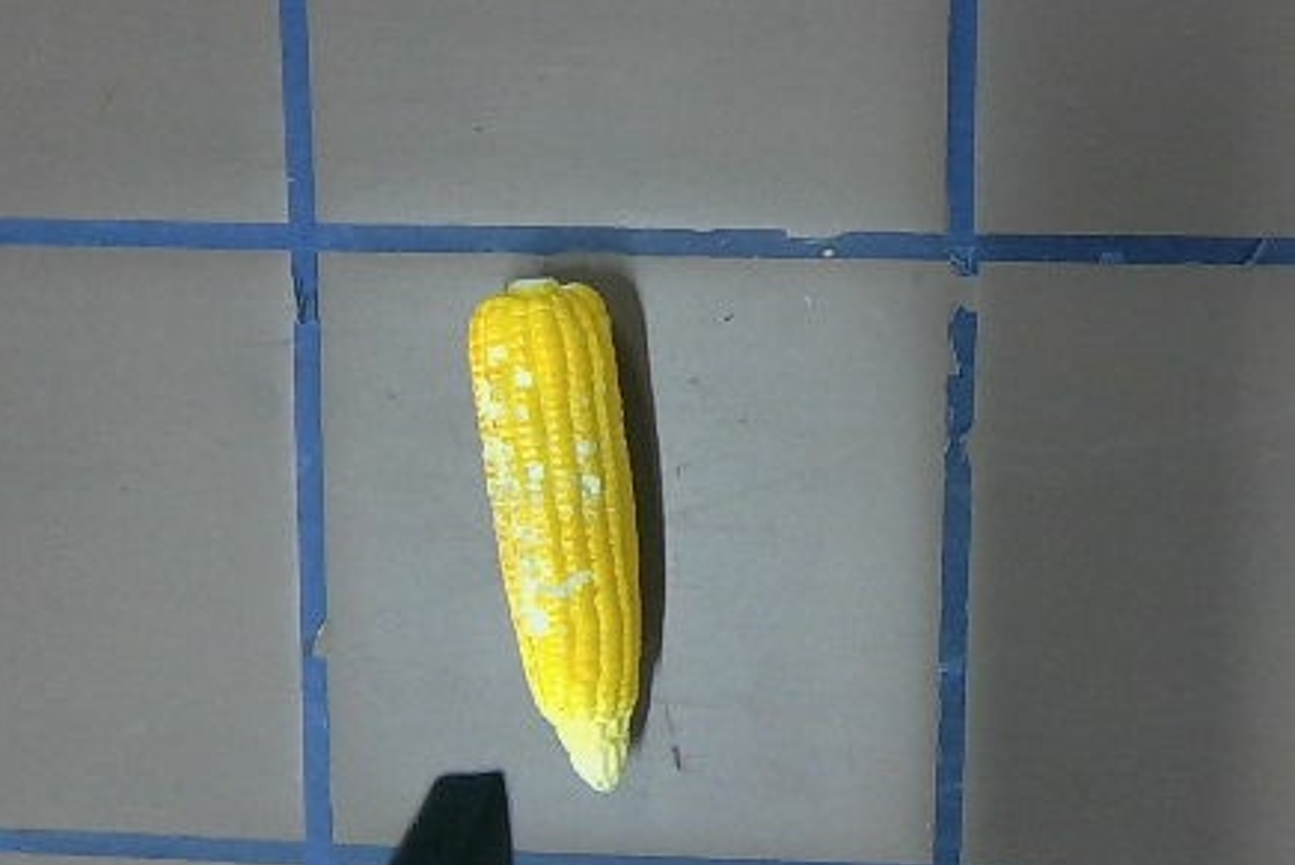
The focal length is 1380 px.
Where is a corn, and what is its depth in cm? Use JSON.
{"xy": [556, 471], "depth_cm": 45.5}
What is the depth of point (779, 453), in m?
0.500
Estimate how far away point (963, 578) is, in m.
0.503
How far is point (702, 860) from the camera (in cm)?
52.1
